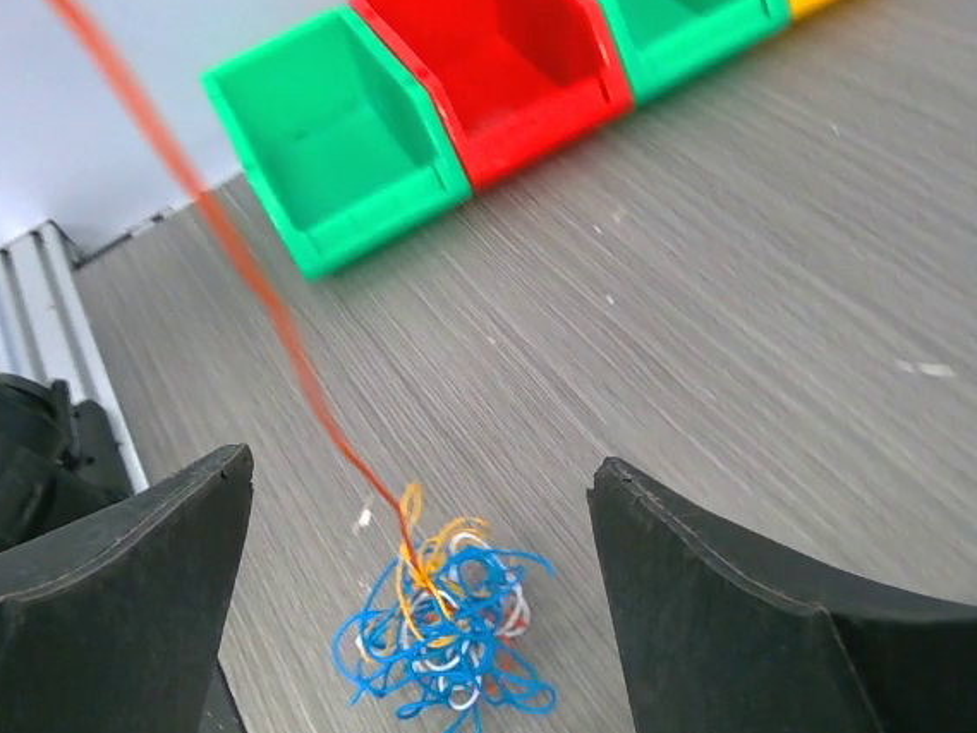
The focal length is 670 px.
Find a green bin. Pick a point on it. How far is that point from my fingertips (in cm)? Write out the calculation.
Where the fingertips would meet: pixel (417, 468), depth ≈ 14.9 cm
Green bin: pixel (349, 160), depth ≈ 50.8 cm
Forward = object depth − fingertip depth = 50.8 − 14.9 = 35.9 cm
Right of the fingertips ≈ -5.8 cm
Down from the fingertips ≈ -19.0 cm
Distance = √(forward² + right² + down²) = √(35.9² + (-5.8)² + (-19.0)²) = 41.0 cm
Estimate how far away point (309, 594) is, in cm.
34.5
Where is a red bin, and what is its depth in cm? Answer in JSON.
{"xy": [514, 54], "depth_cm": 52.4}
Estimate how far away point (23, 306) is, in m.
0.52
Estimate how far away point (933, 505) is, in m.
0.30
